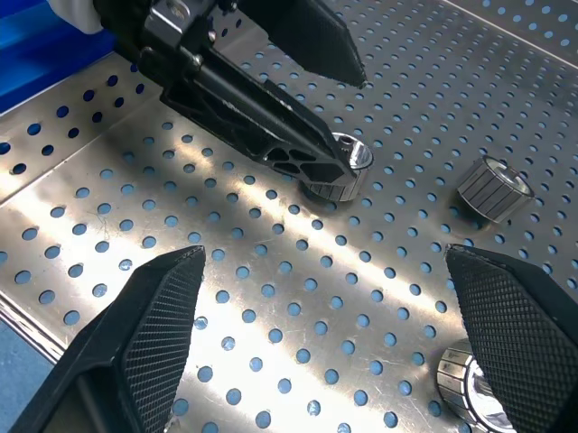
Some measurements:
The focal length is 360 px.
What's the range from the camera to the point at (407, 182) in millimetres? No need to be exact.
234
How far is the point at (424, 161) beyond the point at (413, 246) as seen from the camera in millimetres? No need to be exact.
36
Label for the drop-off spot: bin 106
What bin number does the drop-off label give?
Bin 106.
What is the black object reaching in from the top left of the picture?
It is a black mechanical gripper with pointed fingers.
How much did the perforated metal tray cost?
I can't tell the tray's price from the photo.
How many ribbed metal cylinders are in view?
Three.
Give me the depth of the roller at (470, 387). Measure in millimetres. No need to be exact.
151
